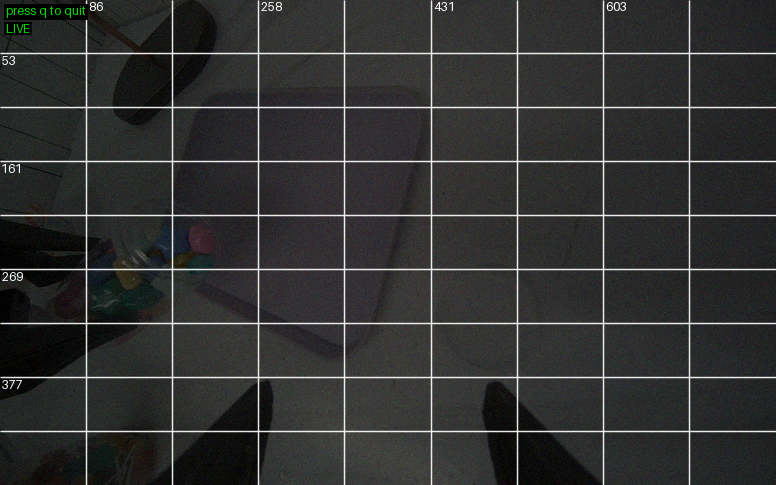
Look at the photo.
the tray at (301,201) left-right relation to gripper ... left
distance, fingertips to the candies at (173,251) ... 18.0 cm
